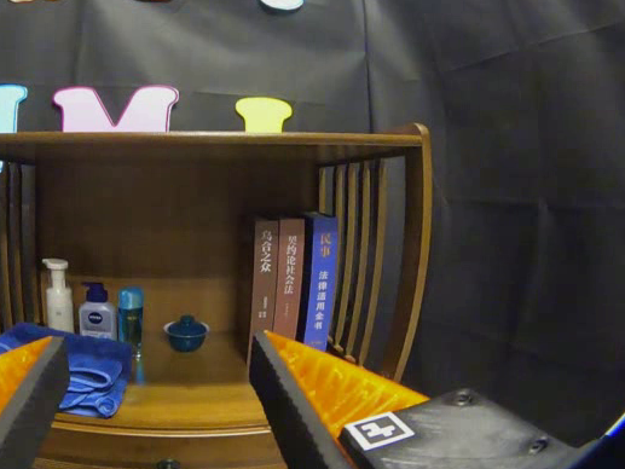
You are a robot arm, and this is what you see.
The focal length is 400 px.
### What's the z-distance of the white pump bottle at (57, 297) from the camera?
It's roughly 52.4 centimeters from the lens.

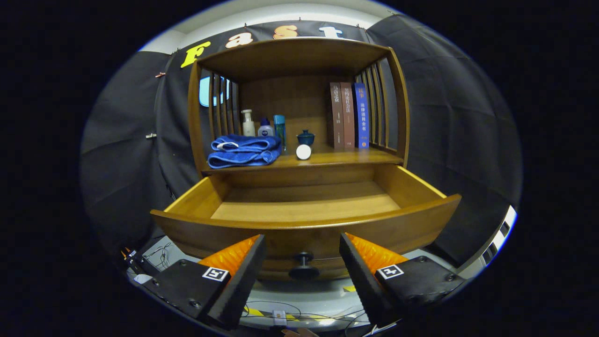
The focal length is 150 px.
### What's the z-distance of the dark blue lidded cup at (306, 137) from the camera?
It's roughly 53.4 centimeters from the lens.

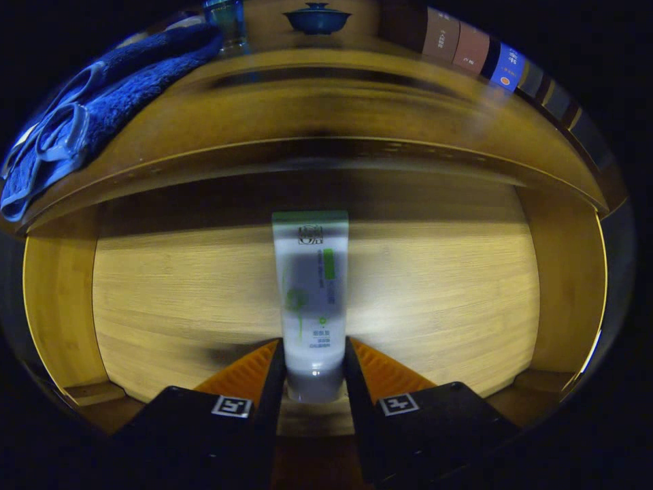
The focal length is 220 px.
### What's the z-distance of the spot at (438, 229) from the camera?
It's roughly 13.0 centimeters from the lens.

